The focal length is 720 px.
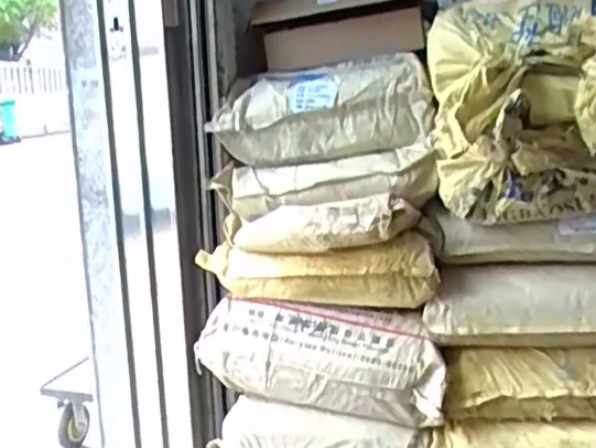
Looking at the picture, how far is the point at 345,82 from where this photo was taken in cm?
129.2

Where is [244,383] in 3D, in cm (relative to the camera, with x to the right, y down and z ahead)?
(-10.3, 30.4, 137.5)

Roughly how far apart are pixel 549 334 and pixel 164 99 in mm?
785

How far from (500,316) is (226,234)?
1.680ft

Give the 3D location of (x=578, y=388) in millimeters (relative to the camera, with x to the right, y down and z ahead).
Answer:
(476, 279, 1216)

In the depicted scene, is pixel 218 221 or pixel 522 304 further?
pixel 218 221

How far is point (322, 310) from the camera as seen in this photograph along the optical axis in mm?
1312

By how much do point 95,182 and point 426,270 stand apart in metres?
0.665

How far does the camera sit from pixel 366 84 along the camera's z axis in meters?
1.292

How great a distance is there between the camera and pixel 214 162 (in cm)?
133.0

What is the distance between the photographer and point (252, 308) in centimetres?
132.9

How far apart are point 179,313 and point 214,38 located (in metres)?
0.526

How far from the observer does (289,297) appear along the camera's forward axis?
4.272 feet

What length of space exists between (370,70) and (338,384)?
57.0 cm

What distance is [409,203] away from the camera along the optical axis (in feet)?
4.087

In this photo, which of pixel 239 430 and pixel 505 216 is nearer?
pixel 505 216

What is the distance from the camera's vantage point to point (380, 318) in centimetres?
130.6

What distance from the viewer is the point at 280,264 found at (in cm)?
128.7

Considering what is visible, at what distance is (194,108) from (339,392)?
585 millimetres

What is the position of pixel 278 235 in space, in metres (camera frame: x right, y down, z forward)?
(-0.035, 0.021, 1.282)
